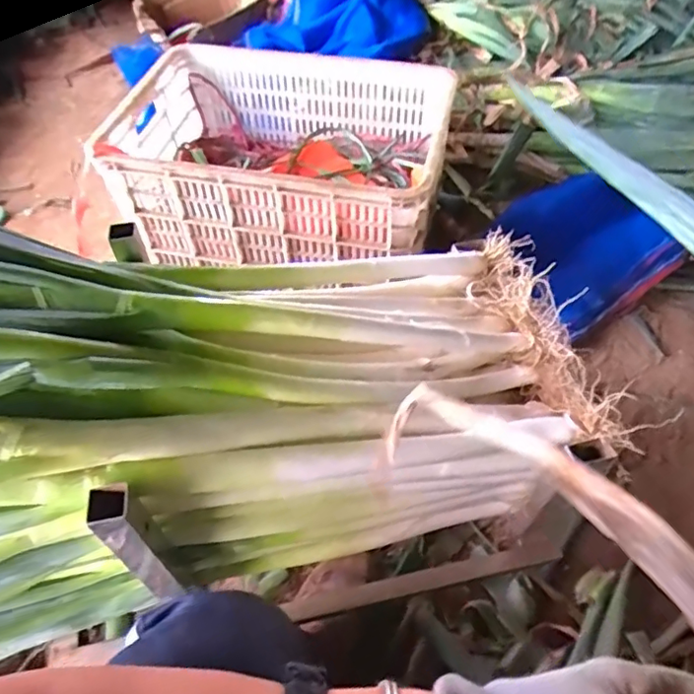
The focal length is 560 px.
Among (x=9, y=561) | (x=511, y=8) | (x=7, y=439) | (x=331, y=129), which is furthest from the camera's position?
(x=511, y=8)

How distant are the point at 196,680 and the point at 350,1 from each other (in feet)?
4.481

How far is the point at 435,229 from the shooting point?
42.95 inches

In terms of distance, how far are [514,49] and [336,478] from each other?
1146mm

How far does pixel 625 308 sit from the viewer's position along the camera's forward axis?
953mm

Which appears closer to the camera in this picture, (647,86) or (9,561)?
(9,561)

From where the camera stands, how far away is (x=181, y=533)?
1.500 feet

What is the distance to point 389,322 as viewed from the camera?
502 millimetres

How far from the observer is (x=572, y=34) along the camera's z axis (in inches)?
48.78

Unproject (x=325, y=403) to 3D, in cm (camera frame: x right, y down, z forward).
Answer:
(-1.7, 4.6, 46.1)

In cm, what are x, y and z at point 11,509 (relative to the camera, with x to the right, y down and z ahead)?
(-21.9, 10.6, 36.8)

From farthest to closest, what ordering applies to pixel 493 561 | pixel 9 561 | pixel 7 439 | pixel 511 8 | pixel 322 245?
pixel 511 8
pixel 322 245
pixel 493 561
pixel 9 561
pixel 7 439

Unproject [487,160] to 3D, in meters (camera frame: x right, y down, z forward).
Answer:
(0.290, -0.386, 1.165)

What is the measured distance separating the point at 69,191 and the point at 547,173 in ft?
3.177

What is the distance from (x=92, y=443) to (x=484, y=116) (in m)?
1.006

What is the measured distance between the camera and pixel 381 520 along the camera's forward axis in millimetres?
541

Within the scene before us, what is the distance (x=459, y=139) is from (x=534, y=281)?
0.659 m

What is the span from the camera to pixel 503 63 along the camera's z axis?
48.81 inches

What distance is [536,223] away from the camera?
1.004 m

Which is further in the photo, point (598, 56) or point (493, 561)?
point (598, 56)

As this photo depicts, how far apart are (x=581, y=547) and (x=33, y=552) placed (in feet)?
2.088

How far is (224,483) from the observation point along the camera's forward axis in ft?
1.355

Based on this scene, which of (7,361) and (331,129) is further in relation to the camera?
(331,129)
